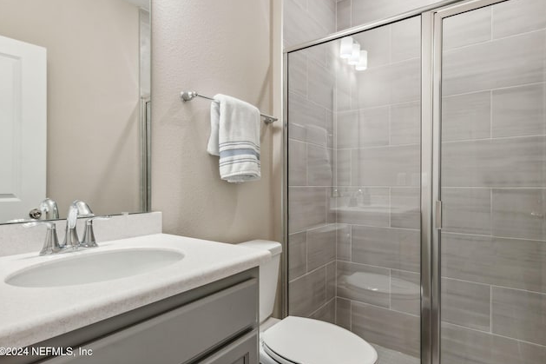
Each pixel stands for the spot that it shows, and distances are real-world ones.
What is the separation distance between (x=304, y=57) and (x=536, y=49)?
1.10m

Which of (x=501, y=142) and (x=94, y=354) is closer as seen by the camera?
(x=94, y=354)

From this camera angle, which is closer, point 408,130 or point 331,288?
point 408,130

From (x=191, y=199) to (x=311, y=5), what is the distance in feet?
5.17

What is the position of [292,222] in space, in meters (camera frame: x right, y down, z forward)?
(0.12, 0.24, 1.87)

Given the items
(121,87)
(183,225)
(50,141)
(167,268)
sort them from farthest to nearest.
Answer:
(183,225) → (121,87) → (50,141) → (167,268)

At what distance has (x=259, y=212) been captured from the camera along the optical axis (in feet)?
5.74

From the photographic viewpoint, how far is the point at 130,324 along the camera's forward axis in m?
0.57

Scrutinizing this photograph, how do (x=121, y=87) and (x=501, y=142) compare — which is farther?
(x=501, y=142)

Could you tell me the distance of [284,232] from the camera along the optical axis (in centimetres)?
187

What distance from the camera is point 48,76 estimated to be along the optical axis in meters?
0.92

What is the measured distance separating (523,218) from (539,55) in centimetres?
74

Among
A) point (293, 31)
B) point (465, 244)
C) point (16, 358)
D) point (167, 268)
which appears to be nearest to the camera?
point (16, 358)

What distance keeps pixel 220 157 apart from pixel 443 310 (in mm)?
1294

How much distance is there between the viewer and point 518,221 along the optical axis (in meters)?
1.44

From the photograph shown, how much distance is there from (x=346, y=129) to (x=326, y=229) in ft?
1.99

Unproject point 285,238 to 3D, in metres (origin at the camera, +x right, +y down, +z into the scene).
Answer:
(0.07, 0.33, 1.88)

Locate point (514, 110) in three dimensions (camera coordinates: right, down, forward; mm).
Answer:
(1107, -326, 1452)

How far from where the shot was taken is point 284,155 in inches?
73.9

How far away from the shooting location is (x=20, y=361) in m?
0.44

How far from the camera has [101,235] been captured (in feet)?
3.29

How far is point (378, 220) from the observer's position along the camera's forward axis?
70.8 inches

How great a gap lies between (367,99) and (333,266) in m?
1.00
